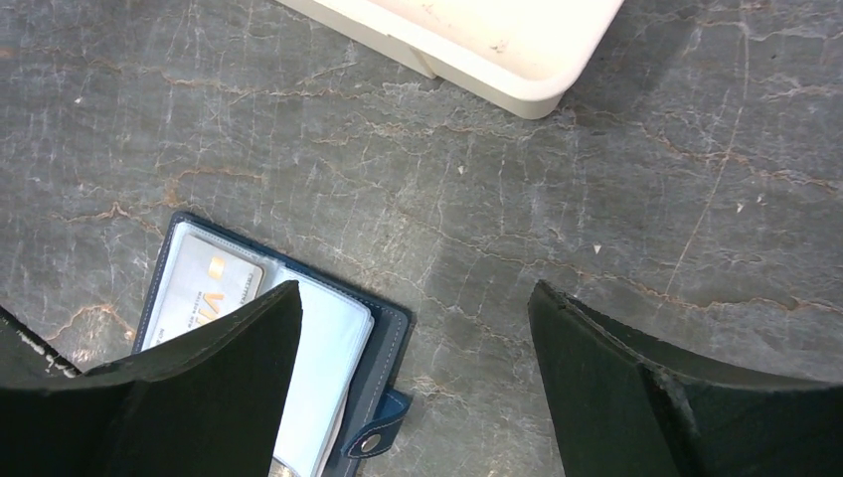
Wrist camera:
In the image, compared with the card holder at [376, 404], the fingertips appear higher.
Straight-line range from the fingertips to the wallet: 0.096 m.
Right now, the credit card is 0.140 m from the gripper tips.
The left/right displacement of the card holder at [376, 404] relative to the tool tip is 0.020 m to the left.
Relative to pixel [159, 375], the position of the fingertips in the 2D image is higher.
